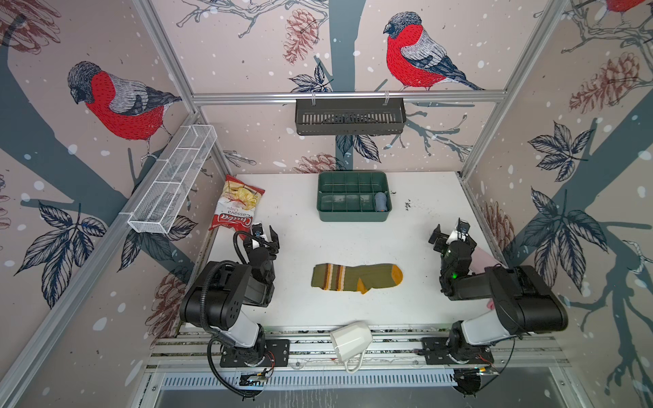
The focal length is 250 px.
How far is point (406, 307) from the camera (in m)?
0.846
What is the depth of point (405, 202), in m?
1.122
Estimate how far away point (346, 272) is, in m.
0.901
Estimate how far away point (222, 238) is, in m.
1.006
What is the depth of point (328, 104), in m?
0.950
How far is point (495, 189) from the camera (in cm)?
109.1
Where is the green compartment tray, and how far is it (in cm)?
(343, 196), 110.8 cm
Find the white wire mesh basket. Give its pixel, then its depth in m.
(197, 140), 0.934 m
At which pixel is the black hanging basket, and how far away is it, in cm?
(314, 116), 95.3 cm
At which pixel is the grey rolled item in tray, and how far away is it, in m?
(381, 199), 1.044 m
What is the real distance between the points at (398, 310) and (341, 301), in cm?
19.2
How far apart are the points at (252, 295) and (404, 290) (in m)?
0.526
